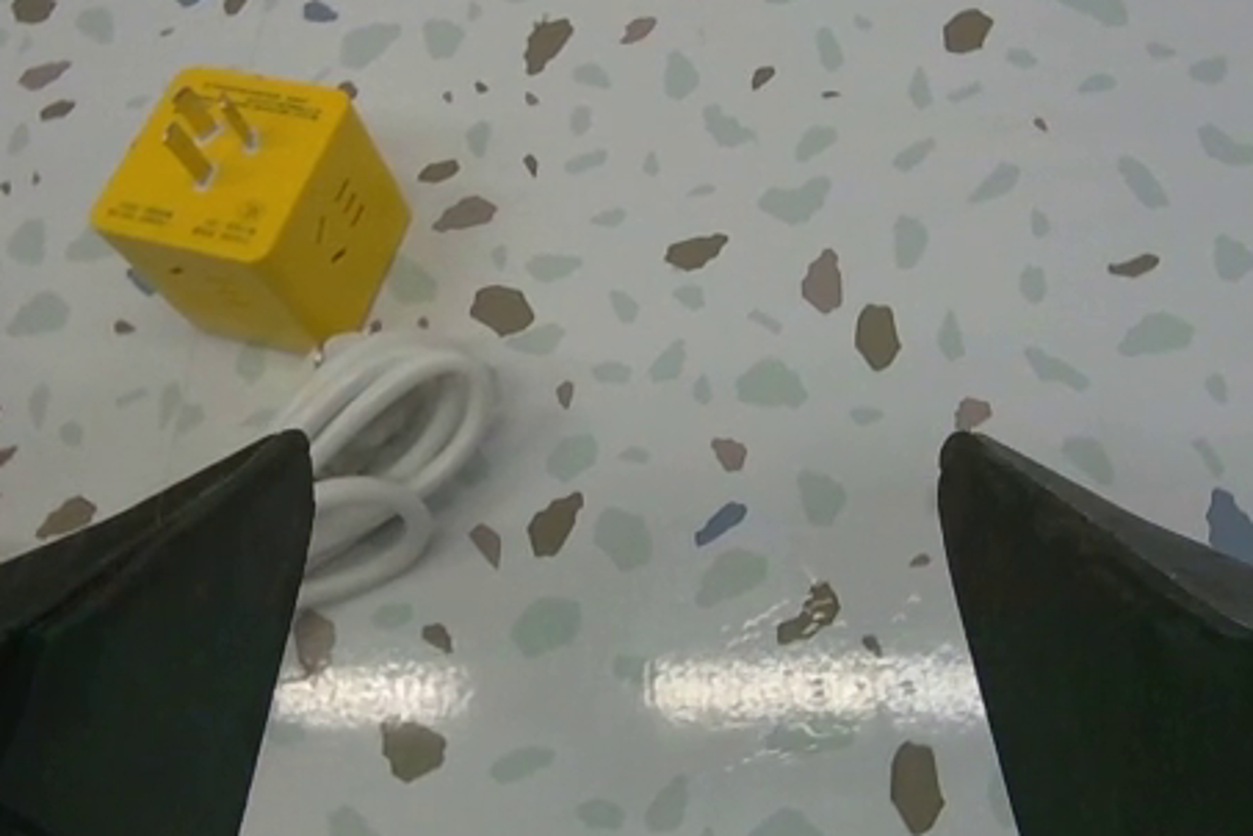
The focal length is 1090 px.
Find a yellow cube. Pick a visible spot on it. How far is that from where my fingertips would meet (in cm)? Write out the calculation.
Where the fingertips would meet: pixel (622, 460), depth ≈ 14.9 cm
Yellow cube: pixel (253, 200), depth ≈ 29.3 cm
Forward = object depth − fingertip depth = 29.3 − 14.9 = 14.4 cm
Right of the fingertips ≈ -10.1 cm
Down from the fingertips ≈ -5.3 cm
Distance = √(forward² + right² + down²) = √(14.4² + (-10.1)² + (-5.3)²) = 18.4 cm
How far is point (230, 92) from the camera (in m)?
0.315
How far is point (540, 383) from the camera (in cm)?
32.3
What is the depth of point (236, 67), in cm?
39.8
